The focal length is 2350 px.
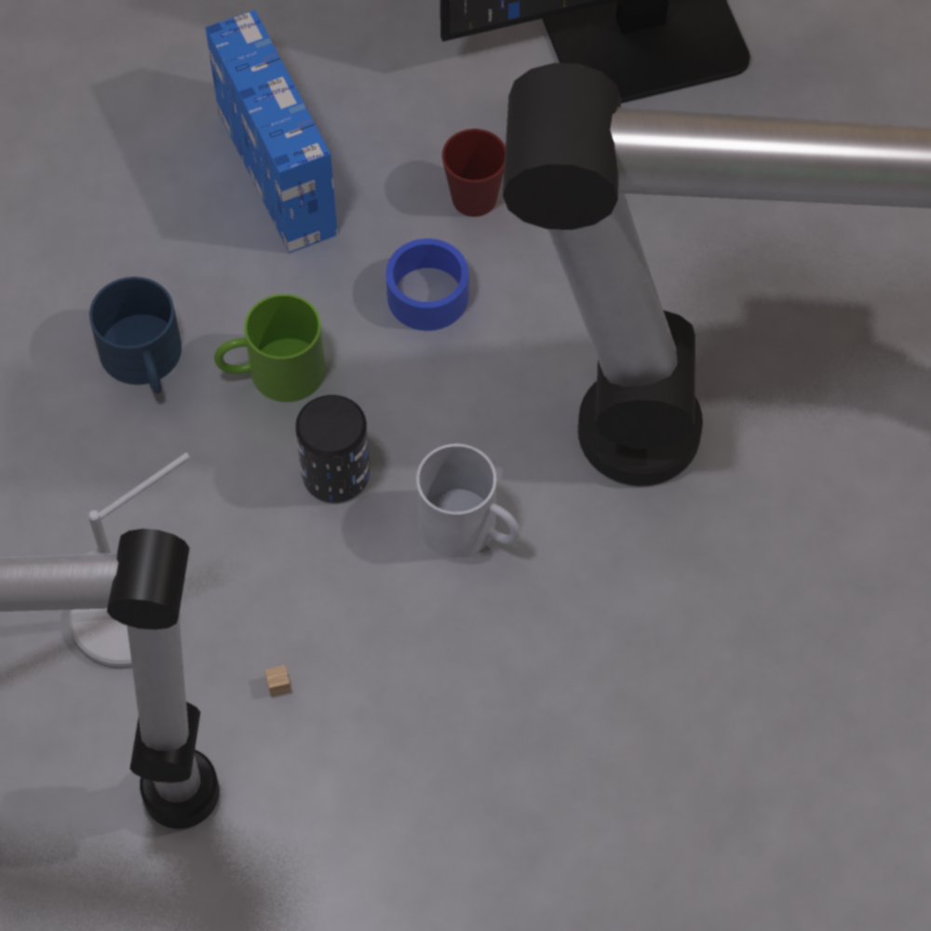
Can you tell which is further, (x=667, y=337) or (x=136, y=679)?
(x=667, y=337)

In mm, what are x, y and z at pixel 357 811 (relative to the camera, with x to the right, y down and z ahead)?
(-108, 346, 2348)

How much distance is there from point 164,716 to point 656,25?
1135 millimetres

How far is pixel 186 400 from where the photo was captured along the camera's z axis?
2575mm

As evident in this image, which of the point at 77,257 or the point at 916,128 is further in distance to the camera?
the point at 77,257

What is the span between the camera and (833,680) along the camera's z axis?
2.416 m

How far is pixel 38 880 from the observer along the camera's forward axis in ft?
7.594

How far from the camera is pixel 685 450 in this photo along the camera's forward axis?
2505mm

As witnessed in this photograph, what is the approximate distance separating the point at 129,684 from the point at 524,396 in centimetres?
53.4

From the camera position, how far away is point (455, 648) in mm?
2433

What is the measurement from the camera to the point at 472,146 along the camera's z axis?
266.6 cm

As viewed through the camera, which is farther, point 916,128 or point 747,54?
point 747,54

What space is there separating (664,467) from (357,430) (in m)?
0.332

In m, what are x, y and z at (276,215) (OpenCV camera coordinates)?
(-0.214, -0.282, 2.652)

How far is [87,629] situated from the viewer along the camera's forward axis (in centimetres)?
242.8

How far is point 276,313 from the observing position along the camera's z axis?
8.398 ft

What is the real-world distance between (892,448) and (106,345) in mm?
856
